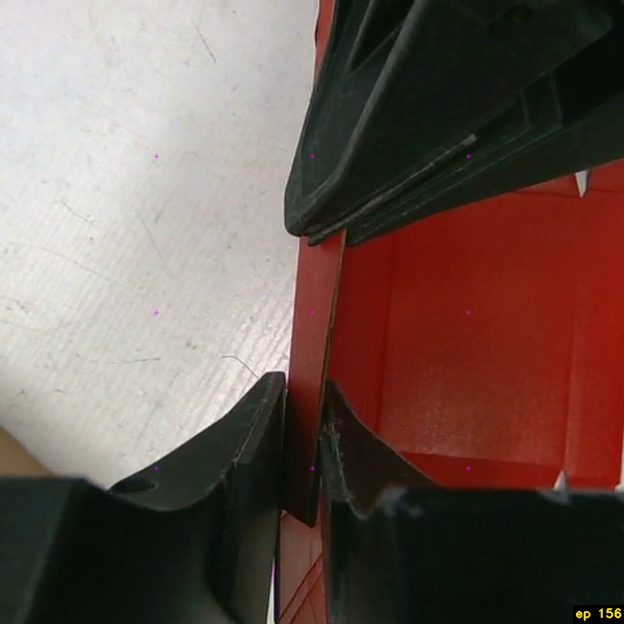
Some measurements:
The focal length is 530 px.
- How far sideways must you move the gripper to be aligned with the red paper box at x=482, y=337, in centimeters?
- 7.3cm right
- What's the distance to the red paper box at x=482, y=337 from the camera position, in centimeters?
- 22.0cm
